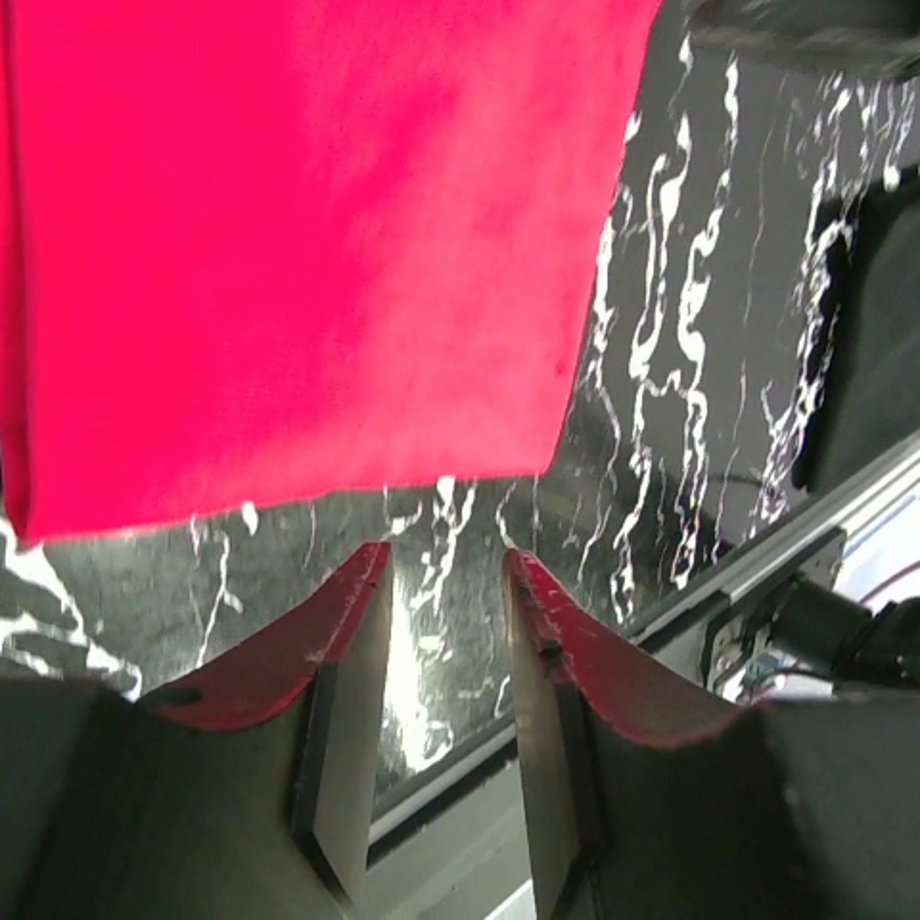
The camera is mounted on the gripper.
Laterally, the red cloth at (290,230) lies away from the gripper tips by 0.045 m to the left.
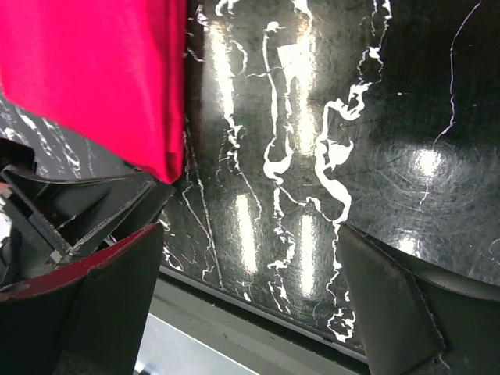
Laterally, the red cloth at (92,66) lies away from the gripper tips by 0.112 m to the left.
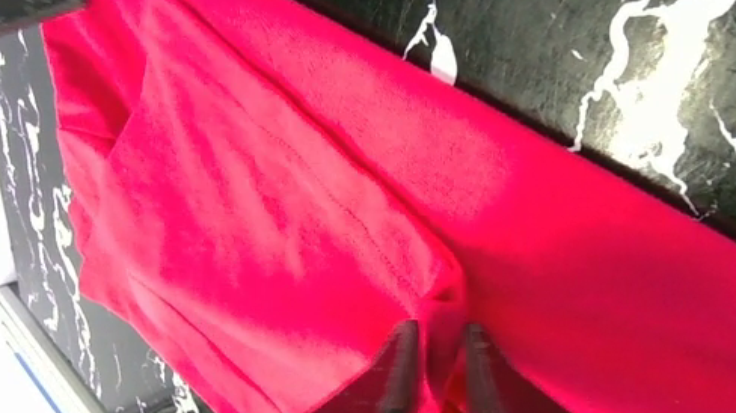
Laterally, the red cloth at (288,192) lies away from the gripper tips by 0.050 m to the left.
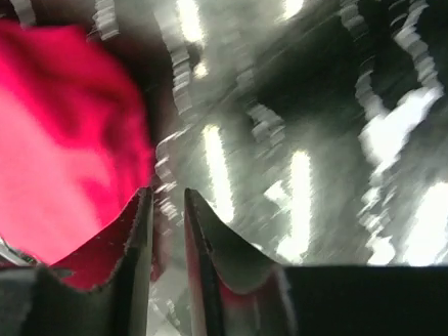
Laterally, the red cloth at (32,117) lies away from the gripper tips by 0.051 m to the left.
